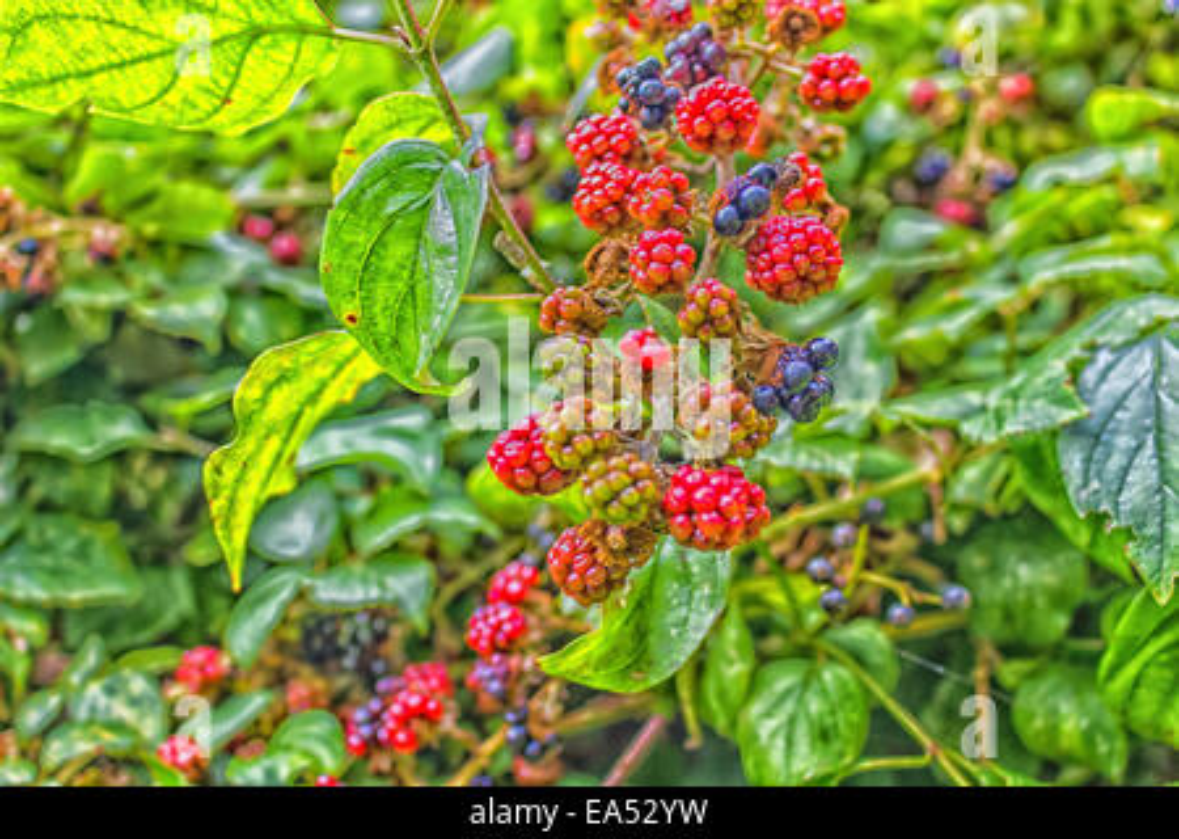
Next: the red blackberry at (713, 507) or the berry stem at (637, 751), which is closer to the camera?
red blackberry
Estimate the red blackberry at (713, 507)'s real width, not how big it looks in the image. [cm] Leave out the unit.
1.4
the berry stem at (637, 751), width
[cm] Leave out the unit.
0.4
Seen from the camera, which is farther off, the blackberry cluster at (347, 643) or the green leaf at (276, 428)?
blackberry cluster
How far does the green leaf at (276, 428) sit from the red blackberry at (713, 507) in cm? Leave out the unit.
7.5
